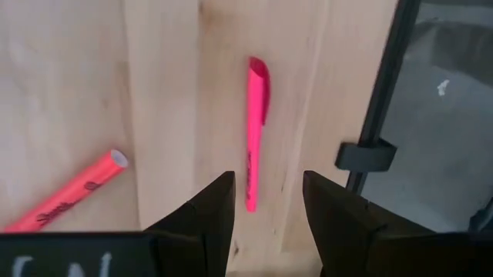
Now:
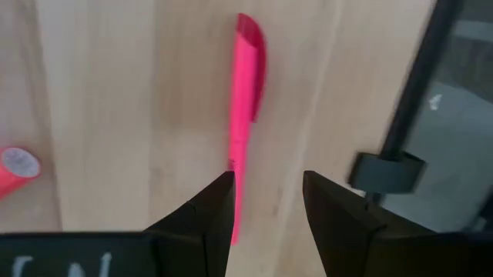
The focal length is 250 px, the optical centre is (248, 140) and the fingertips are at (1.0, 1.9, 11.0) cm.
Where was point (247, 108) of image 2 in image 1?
[258, 117]
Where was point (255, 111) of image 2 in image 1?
[264, 119]
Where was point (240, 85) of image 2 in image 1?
[253, 103]
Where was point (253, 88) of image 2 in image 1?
[262, 104]
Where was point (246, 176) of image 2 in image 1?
[260, 163]
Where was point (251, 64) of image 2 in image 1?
[260, 88]
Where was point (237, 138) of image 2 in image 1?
[253, 138]
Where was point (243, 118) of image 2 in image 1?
[256, 124]
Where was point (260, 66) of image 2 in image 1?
[266, 90]
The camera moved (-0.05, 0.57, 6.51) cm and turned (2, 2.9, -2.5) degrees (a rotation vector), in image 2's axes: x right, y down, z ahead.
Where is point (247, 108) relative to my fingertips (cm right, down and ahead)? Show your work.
Match in image 1: (258, 117)
Lens distortion: small
Without the rotation = (258, 117) rotated by (-2, -2.9, 2.5) degrees = (246, 126)
Parallax in y = 126 − 108 = 18 px
Pixels from centre = 126 − 140 = -14 px
Depth = (focal length × move down − pixels from centre × move ahead) / parallax = (250 × 0.57 − (-14) × 6.51) / 18 = (142.5 − (-91.14)) / 18 = 233.64 / 18 = 13.0 cm
Right of the camera = (x − centre x) × depth / focal length = (247 − 248) × 13.0 / 250 = -0.1 cm
Down from the camera = (y − centre y) × depth / focal length = (108 − 140) × 13.0 / 250 = -1.7 cm
Offset = (right, down, depth) − fingertips = (-0.1, -1.7, 13.0) − (1.0, 1.9, 11.0) = (-1.1, -3.6, 2.0) cm
Between the fingers? no
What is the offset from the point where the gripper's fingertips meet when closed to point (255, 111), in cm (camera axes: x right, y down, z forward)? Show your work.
Match in image 1: (264, 119)
Lens distortion: small
Without the rotation = (264, 119) rotated by (-2, -2.9, 2.5) degrees = (252, 128)
Parallax in y = 128 − 111 = 17 px
Pixels from centre = 128 − 140 = -12 px
Depth = (focal length × move down − pixels from centre × move ahead) / parallax = (250 × 0.57 − (-12) × 6.51) / 17 = (142.5 − (-78.12)) / 17 = 220.62 / 17 = 13.0 cm
Right of the camera = (x − centre x) × depth / focal length = (255 − 248) × 13.0 / 250 = 0.4 cm
Down from the camera = (y − centre y) × depth / focal length = (111 − 140) × 13.0 / 250 = -1.5 cm
Offset = (right, down, depth) − fingertips = (0.4, -1.5, 13.0) − (1.0, 1.9, 11.0) = (-0.6, -3.4, 2.0) cm
Between the fingers? no
